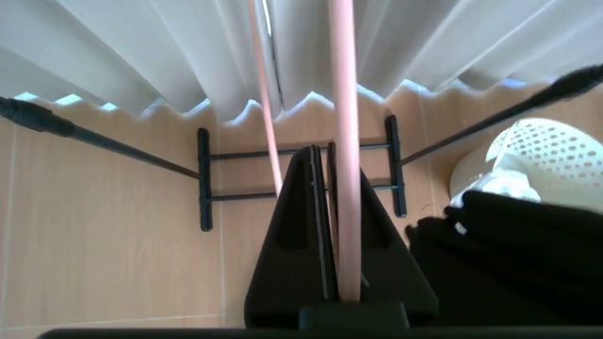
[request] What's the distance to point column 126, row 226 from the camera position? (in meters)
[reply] 1.214
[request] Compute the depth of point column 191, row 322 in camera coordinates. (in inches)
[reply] 45.3
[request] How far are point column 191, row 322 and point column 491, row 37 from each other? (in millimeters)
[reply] 1370
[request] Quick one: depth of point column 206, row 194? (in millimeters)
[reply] 1209
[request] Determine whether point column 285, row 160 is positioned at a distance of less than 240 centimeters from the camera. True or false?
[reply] true
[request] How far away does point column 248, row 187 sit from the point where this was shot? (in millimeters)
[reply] 1246
